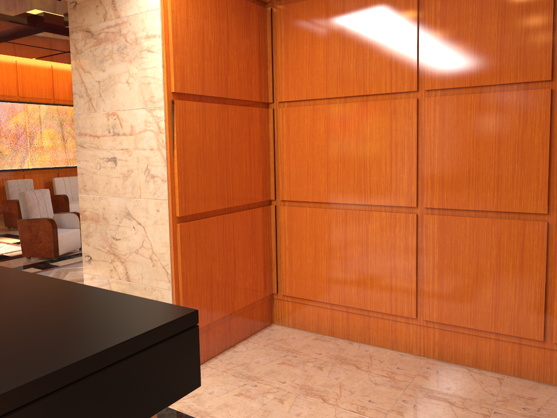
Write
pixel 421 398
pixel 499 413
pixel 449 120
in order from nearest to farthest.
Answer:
pixel 499 413, pixel 421 398, pixel 449 120

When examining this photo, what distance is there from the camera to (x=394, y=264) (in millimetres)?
3490

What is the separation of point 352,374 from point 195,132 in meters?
1.93

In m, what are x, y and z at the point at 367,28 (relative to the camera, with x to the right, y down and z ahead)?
(0.64, -1.15, 3.45)

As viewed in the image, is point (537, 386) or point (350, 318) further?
point (350, 318)

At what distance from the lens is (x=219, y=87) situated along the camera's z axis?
135 inches

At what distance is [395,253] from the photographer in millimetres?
3477

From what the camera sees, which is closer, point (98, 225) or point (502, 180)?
point (502, 180)

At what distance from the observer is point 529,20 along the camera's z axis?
2.89 m

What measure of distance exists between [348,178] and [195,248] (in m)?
1.25

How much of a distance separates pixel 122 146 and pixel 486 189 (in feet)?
7.99

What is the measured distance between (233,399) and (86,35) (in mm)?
2646

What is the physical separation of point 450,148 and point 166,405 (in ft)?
8.72

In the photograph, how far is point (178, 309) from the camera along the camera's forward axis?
1152 mm

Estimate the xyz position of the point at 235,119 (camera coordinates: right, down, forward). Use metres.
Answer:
(-0.32, -0.52, 3.59)

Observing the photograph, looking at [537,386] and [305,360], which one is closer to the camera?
[537,386]

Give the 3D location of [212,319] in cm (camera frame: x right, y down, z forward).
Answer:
(-47, 93, 345)

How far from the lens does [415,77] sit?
3288 mm

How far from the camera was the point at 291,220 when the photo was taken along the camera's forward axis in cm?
394

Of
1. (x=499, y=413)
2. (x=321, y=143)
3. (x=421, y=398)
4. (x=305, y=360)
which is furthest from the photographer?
(x=321, y=143)

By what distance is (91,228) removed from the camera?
357 centimetres

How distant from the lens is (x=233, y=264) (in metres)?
3.63

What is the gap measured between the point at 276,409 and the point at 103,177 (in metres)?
1.95
